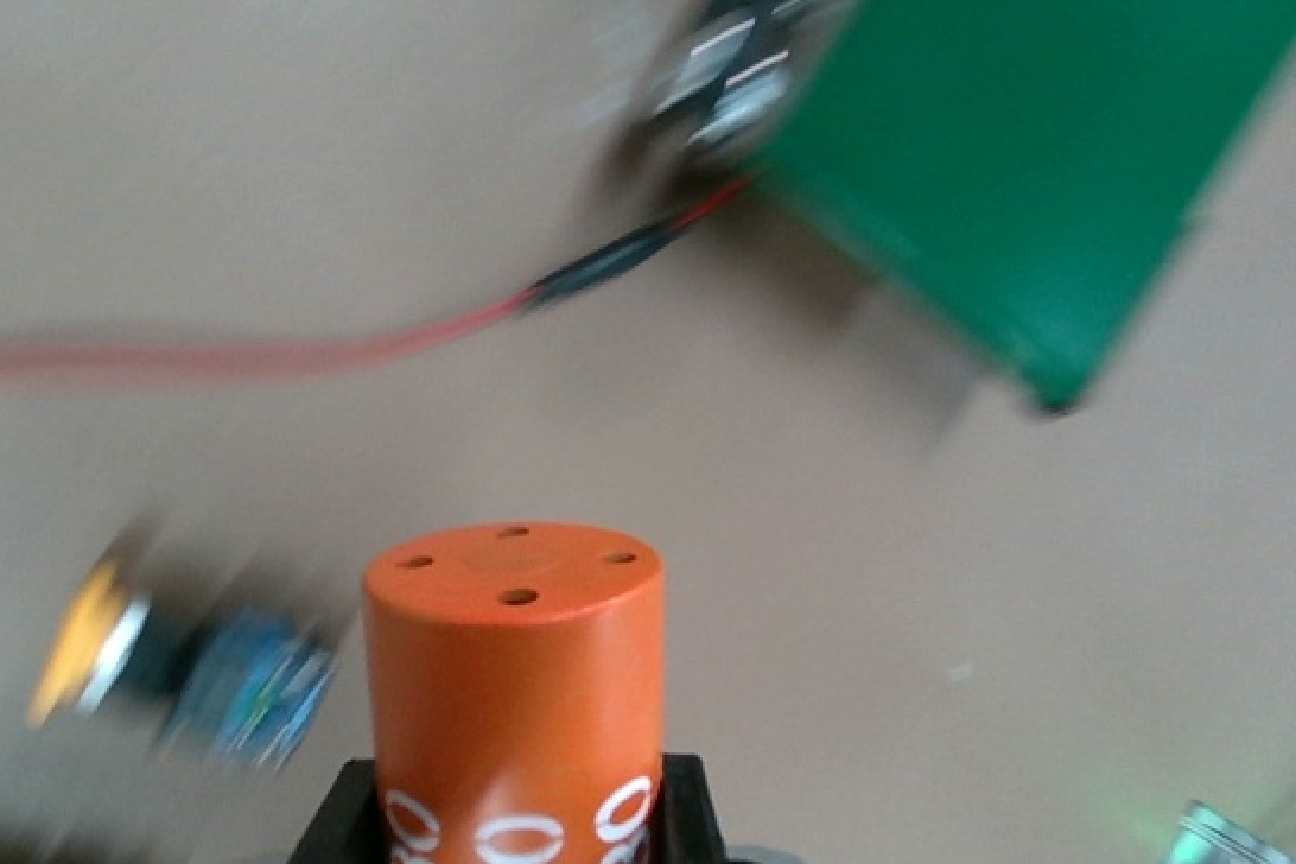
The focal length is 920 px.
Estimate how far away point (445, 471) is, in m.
0.319
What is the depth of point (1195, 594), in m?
0.461
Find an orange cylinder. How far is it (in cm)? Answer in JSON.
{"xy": [513, 632], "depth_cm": 11.4}
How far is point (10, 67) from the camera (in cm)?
25.0
